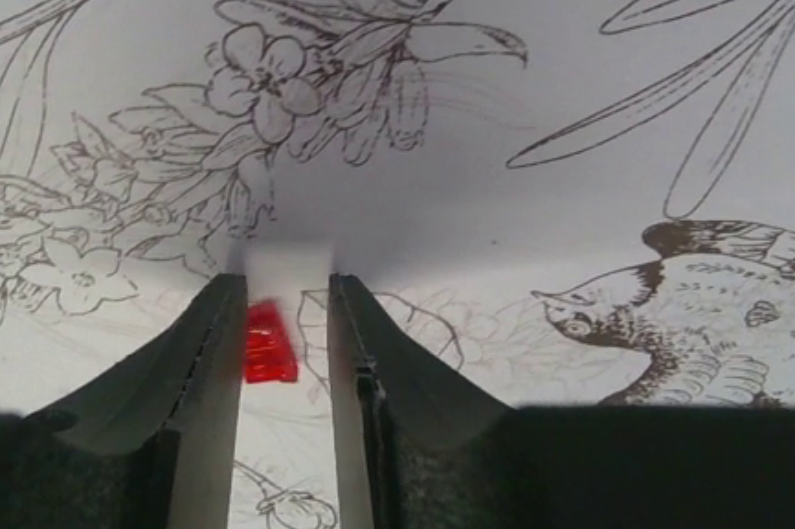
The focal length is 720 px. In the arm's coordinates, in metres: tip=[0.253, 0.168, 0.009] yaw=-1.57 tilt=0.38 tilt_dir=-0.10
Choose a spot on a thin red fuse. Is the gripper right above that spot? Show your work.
Thin red fuse: at (272, 360)
Spot straight below the gripper: (268, 282)
Error right in the image ≈ 0.001 m
Error up in the image ≈ -0.020 m
Image right, in the arm's axes = (cos(yaw), sin(yaw)) = (cos(-1.57), sin(-1.57)) = (0.001, -1.000)
Image up, in the arm's axes = (-sin(yaw), cos(yaw)) = (1.000, 0.001)
Move = error right × image right + error up × image up = 0.001 × (0.001, -1.000) + (-0.020) × (1.000, 0.001) = (-0.020, -0.001) m
Goal = tip + move = (0.253, 0.168) + (-0.020, -0.001) = (0.233, 0.167) m
Distance to move = √((-0.020)² + (-0.001)²) = 0.02002 m
Lined up (within 0.02 m)? 0.02002 ≥ 0.02, so no
